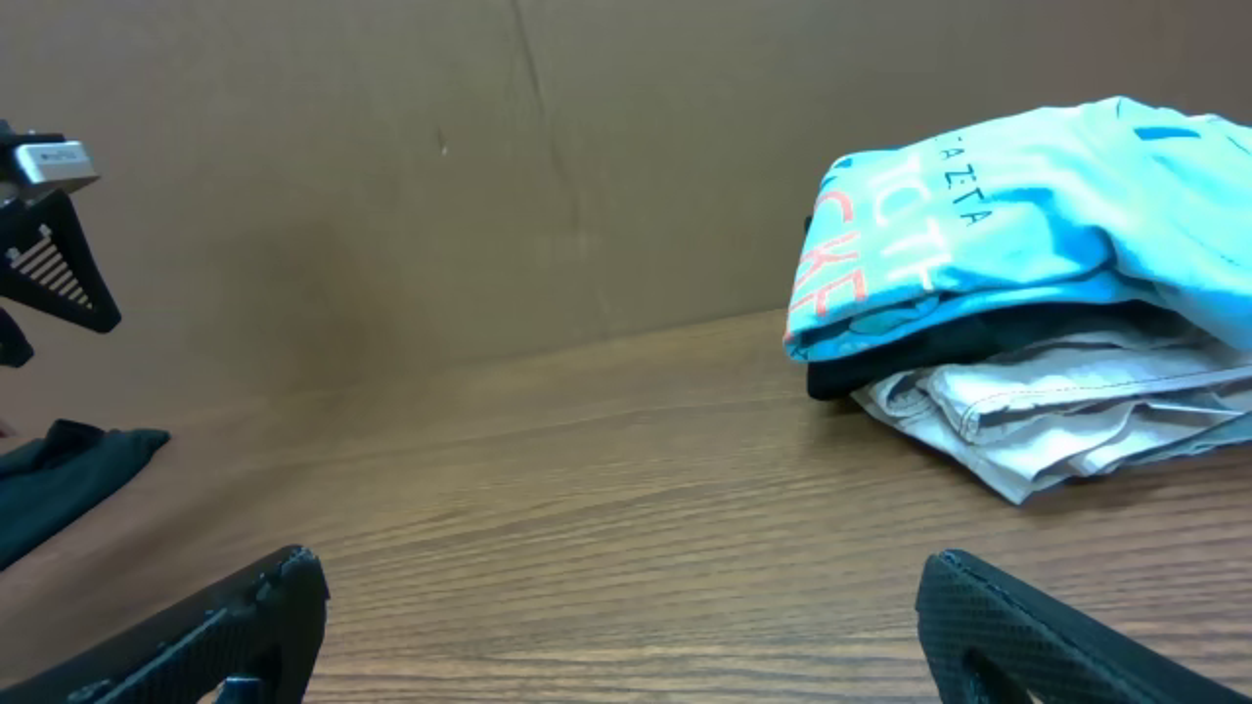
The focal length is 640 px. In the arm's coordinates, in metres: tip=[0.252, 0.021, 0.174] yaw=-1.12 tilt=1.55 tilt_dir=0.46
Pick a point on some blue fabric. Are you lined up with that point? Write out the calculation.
Blue fabric: at (1059, 204)
Going straight down, the gripper lands: below the image
Gap right in the image ≈ 0.209 m
Gap up in the image ≈ 0.243 m
Image right, in the arm's axes = (cos(yaw), sin(yaw)) = (cos(-1.12), sin(-1.12)) = (0.436, -0.900)
Image up, in the arm's axes = (-sin(yaw), cos(yaw)) = (0.900, 0.436)
Move = gap right * image right + gap up * image up = 0.209 * (0.436, -0.900) + 0.243 * (0.900, 0.436) = (0.310, -0.082) m
New position = tip + move = (0.252, 0.021) + (0.310, -0.082) = (0.562, -0.061) m
Length of the move = sqrt(0.310^2 + (-0.082)^2) = 0.321 m
Lined up (within 0.02 m)? 0.321 >= 0.02, so no
